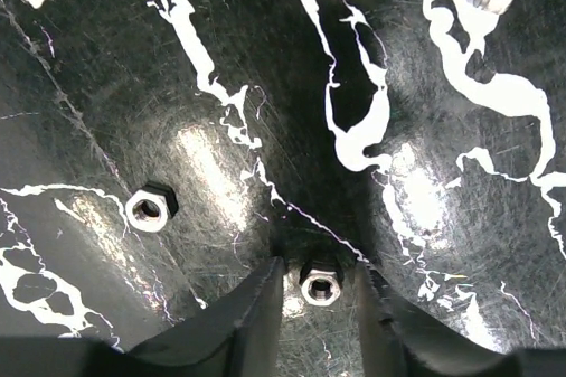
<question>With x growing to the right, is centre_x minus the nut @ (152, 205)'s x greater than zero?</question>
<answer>yes</answer>
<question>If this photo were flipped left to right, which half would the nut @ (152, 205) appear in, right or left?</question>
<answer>right</answer>
